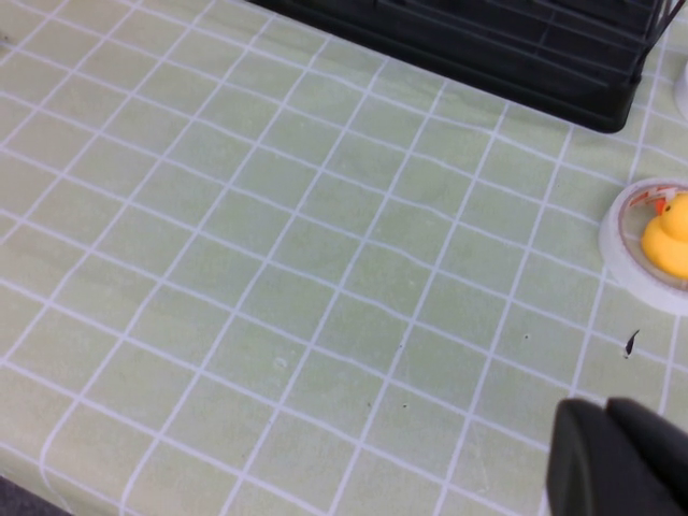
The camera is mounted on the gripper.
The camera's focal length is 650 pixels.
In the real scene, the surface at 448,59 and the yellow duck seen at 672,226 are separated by 20.1 cm, point to point.
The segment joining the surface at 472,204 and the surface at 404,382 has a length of 13.8 cm.
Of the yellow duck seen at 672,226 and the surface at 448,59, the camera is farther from the surface at 448,59.
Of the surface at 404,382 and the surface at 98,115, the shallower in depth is the surface at 404,382.
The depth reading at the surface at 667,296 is 39.7 cm.
